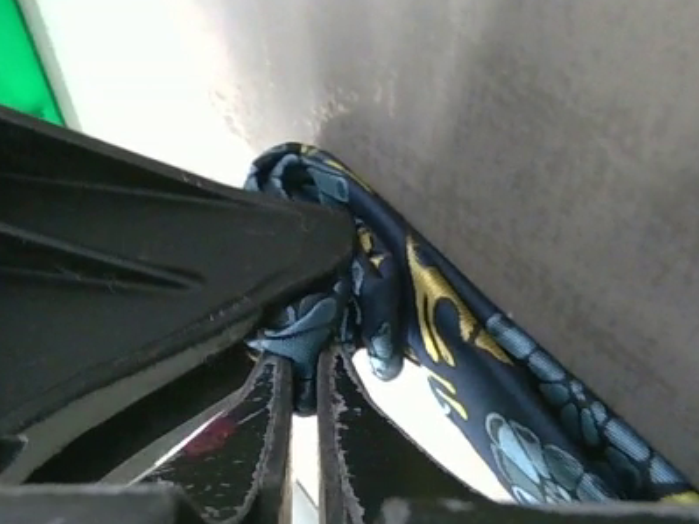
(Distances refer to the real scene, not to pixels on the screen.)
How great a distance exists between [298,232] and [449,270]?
0.03m

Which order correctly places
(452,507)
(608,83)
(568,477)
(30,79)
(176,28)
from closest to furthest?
(452,507), (608,83), (568,477), (176,28), (30,79)

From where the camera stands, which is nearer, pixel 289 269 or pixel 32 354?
pixel 32 354

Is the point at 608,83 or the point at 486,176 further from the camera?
the point at 486,176

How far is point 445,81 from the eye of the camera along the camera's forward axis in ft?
0.36

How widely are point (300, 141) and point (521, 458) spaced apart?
0.287ft

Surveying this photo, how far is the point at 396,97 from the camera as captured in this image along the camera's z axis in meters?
0.12

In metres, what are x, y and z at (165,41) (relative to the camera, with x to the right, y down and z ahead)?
(-0.056, -0.068, 0.208)

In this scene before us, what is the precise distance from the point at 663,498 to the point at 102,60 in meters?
0.26

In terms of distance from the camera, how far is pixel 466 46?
10.2 cm

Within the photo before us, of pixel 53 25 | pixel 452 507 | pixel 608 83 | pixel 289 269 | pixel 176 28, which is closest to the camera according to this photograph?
pixel 452 507

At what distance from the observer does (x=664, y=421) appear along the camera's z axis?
0.11 metres

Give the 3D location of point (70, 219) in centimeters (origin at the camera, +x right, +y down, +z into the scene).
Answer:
(-5.4, -0.8, 13.2)

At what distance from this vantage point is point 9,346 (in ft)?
0.38

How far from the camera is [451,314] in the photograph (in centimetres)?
12.9

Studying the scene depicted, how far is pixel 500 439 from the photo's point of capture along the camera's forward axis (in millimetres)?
124

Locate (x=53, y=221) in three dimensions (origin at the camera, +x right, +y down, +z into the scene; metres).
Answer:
(-0.057, -0.008, 0.131)

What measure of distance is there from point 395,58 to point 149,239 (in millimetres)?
58

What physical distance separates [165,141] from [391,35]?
0.534ft

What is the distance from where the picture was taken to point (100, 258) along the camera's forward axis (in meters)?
0.12

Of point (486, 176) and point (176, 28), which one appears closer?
point (486, 176)

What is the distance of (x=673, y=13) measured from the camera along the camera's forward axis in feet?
0.24

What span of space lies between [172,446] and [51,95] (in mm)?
336
